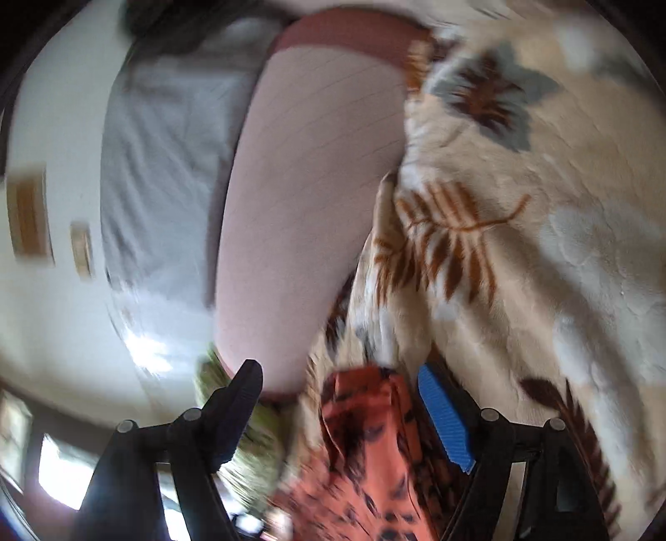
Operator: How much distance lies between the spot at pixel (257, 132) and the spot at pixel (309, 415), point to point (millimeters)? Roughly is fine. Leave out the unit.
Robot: 480
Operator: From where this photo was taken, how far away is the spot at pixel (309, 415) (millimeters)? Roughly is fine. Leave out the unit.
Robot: 432
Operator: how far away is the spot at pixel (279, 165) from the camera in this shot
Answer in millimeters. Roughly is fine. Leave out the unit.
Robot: 303
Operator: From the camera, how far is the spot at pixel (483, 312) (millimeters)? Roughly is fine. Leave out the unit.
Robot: 148
